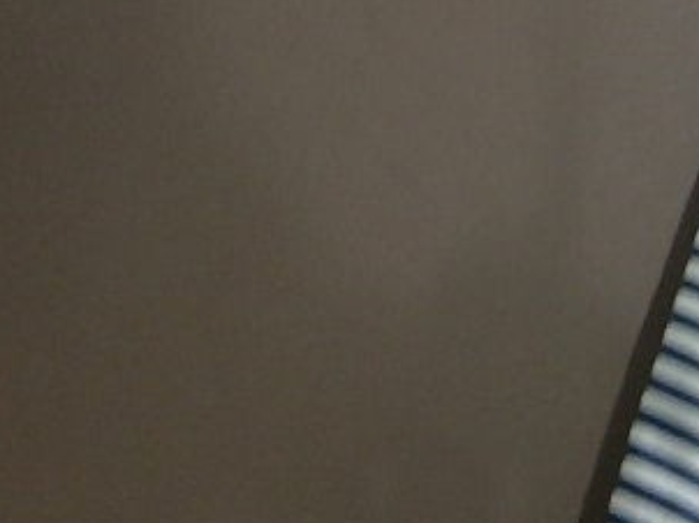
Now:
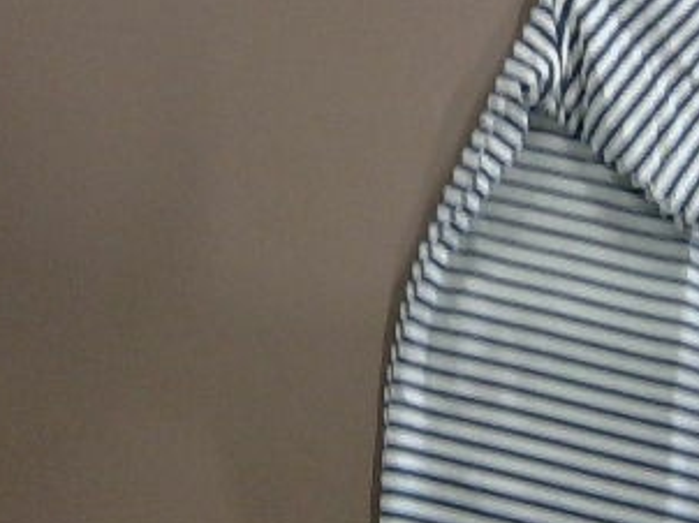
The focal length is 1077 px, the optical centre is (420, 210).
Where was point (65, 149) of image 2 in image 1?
out of view
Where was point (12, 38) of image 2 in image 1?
out of view
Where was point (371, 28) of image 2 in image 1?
out of view
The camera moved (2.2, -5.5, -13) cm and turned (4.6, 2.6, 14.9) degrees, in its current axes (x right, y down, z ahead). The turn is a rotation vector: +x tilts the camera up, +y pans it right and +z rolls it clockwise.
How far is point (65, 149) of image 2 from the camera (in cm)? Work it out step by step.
In image 1: out of view, so can't triangulate
Depth by eye ≈ 33.4 cm
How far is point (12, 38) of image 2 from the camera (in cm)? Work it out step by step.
In image 1: out of view, so can't triangulate
Depth by eye ≈ 34.0 cm
